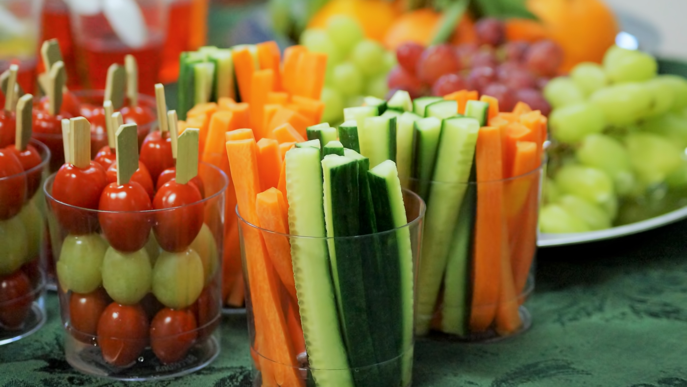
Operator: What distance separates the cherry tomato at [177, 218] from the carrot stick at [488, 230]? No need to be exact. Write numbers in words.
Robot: fourteen centimetres
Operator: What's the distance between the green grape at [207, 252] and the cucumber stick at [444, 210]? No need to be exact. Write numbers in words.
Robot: eleven centimetres
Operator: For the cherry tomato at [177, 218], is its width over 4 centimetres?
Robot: no
